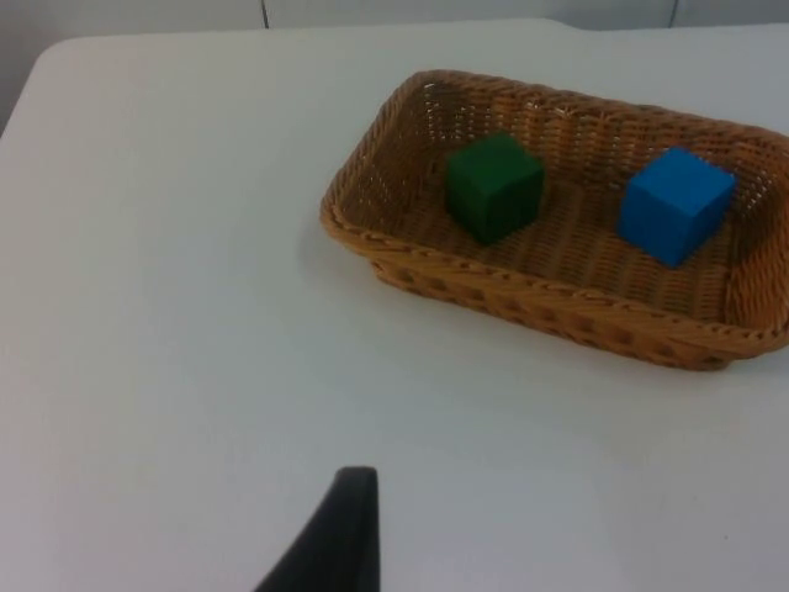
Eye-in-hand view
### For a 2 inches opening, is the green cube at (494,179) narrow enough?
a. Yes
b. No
b

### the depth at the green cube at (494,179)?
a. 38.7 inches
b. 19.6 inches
b

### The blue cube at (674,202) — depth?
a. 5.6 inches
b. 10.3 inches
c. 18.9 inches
c

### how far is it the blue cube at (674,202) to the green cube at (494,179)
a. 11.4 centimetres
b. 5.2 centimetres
a

